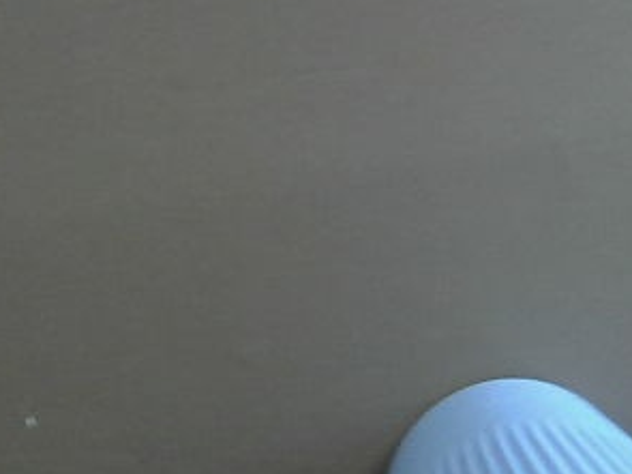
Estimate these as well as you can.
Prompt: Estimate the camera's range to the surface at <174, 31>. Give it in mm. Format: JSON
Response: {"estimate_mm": 209}

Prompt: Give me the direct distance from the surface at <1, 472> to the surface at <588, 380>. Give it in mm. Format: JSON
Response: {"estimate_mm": 134}

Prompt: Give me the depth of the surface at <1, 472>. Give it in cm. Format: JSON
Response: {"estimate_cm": 23.2}

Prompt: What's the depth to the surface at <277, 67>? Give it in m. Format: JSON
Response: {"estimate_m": 0.212}

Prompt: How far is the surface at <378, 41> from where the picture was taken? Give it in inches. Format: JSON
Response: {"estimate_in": 8.3}

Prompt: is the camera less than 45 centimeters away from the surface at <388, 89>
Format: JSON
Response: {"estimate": true}

